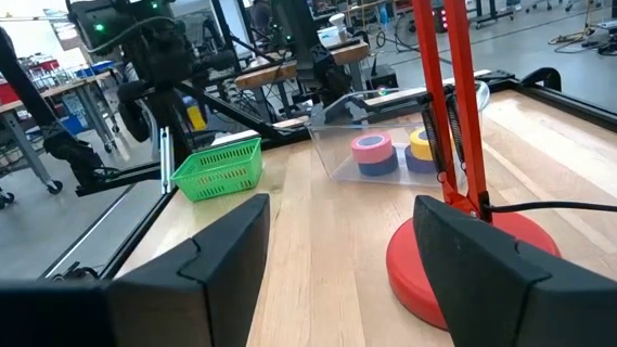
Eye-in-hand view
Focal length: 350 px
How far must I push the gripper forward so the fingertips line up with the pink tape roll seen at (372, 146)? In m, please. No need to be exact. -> approximately 0.35 meters
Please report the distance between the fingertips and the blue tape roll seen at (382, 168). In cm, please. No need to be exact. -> approximately 40 centimeters
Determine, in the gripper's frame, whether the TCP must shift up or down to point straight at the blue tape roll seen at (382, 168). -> down
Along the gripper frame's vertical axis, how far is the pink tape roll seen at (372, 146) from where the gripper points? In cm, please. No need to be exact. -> down 11 centimeters
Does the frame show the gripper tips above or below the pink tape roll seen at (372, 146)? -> below
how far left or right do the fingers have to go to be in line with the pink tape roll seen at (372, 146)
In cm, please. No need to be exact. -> right 7 centimeters
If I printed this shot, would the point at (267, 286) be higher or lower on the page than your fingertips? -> lower
